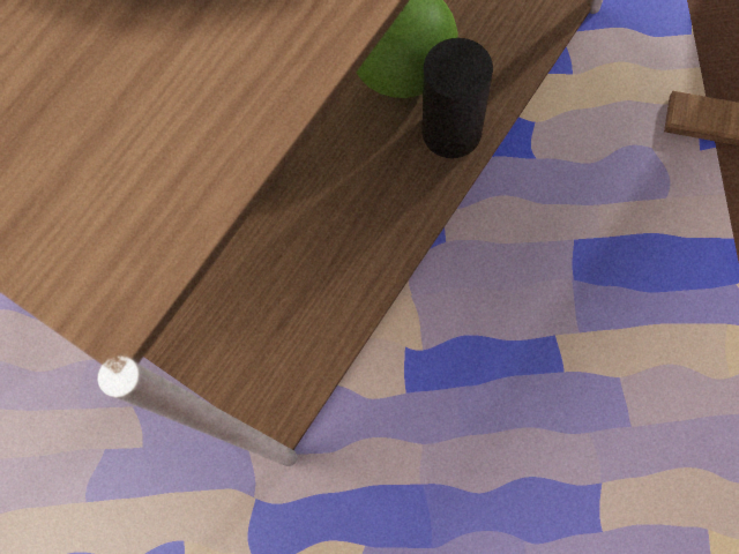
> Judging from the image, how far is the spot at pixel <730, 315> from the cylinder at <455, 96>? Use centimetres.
They're about 24.0cm apart.
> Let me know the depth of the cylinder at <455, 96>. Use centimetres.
Estimated at 48.7cm.
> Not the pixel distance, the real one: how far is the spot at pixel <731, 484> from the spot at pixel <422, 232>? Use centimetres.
Roughly 25.9cm in a straight line.
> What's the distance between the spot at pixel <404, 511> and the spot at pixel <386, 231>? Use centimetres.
approx 19.1cm
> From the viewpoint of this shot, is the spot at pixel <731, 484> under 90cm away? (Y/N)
Y
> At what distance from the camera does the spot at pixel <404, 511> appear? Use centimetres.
The depth is 50.3cm.
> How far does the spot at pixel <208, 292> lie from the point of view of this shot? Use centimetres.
54.8cm.
